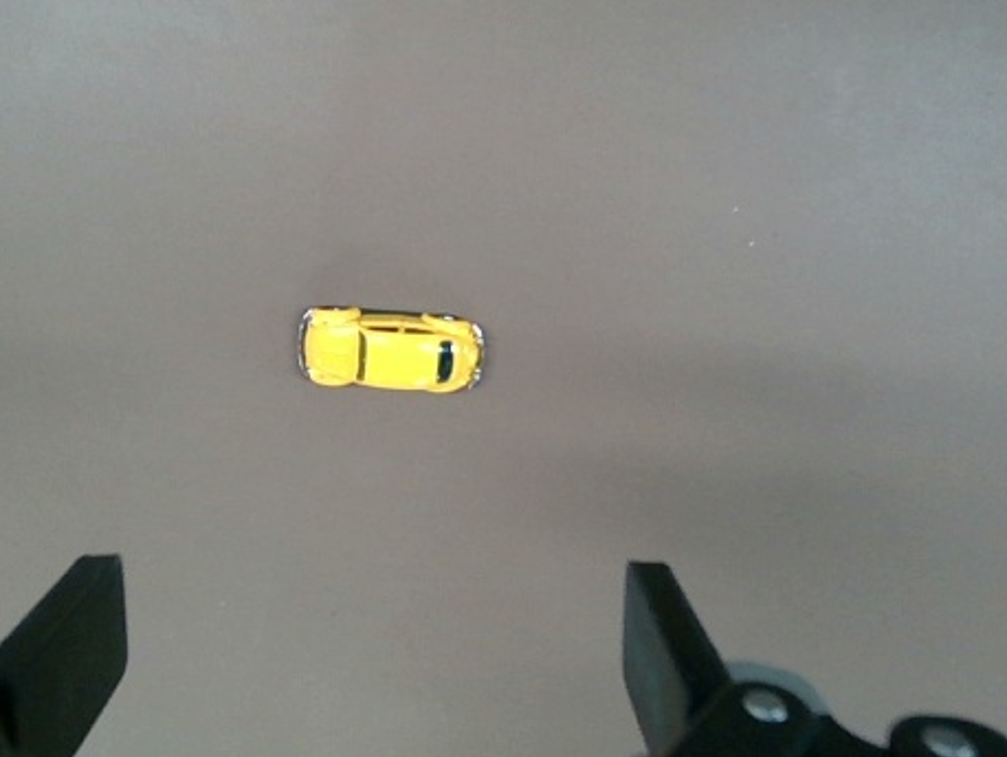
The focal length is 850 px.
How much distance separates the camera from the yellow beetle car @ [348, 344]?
0.498 m.
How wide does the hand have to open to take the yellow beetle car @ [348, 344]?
0.046 m.
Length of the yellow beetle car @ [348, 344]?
0.110 m.
